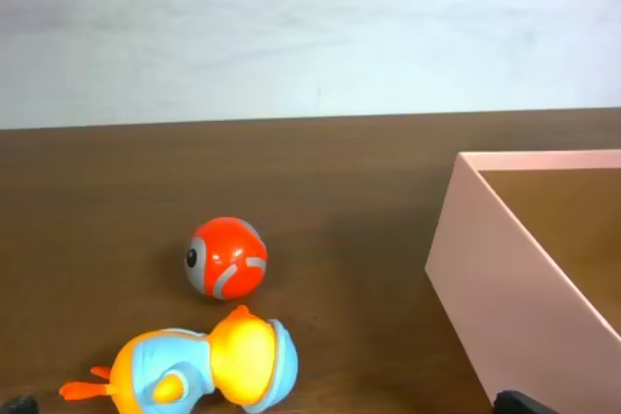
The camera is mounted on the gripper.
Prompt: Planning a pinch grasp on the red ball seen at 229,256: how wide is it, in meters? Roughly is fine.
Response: 0.05

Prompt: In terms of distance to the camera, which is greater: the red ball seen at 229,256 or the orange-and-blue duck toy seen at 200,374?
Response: red ball

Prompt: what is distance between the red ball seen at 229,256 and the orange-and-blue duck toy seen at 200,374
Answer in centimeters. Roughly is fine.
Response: 9

